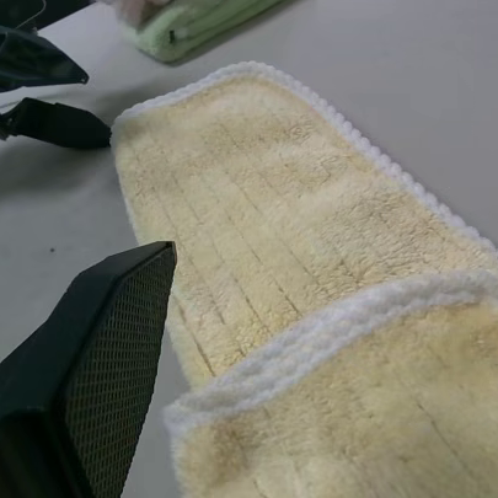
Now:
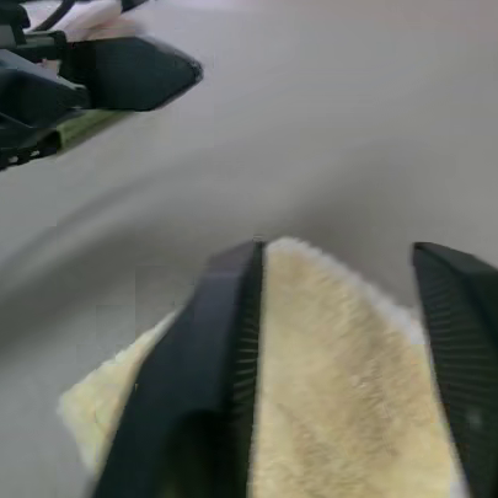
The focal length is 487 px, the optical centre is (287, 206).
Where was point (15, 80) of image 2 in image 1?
moved
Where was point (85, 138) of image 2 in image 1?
[204, 45]
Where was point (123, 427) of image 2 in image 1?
on the gripper
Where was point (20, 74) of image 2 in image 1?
moved
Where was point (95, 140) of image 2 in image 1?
[213, 48]
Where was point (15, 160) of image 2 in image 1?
moved
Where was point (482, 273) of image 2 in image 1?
on the gripper
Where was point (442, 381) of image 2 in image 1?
on the gripper
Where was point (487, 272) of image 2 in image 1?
on the gripper
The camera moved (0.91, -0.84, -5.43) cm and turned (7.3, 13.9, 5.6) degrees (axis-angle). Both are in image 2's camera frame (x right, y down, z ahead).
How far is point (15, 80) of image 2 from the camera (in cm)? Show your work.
In image 1: it moved, so can't triangulate
Estimated depth ~ 15.7 cm
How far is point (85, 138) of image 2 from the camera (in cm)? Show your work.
In image 1: (204, 45)
Lens distortion: small
With the camera's turn undone = (204, 45) rotated by (-7.3, -13.9, -5.6) degrees = (66, 117)
Parallax in y = 117 - 138 = -21 px
Pixels from centre = 117 - 206 = -89 px
Depth = (focal length * move down - pixels from centre * move ahead) / parallax = (487 * (-0.84) - (-89) * (-5.43)) / (-21) = (-409.08 - 483.27) / (-21) = -892.35 / (-21) = 42.5 cm
